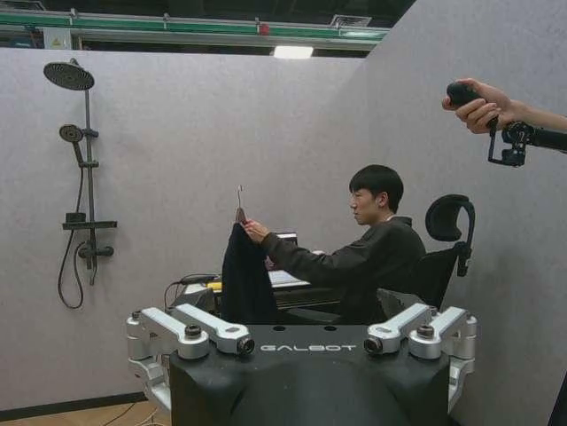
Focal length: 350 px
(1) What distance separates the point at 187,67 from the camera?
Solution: 2.25 metres.
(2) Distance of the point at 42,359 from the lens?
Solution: 2.06 metres.
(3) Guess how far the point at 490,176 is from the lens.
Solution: 1.40 metres.
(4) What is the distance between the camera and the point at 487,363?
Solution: 1.45 metres.
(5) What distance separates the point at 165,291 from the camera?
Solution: 2.20 metres.
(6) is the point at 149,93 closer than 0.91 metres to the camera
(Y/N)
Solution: N.
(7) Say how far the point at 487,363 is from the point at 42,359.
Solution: 2.40 metres.
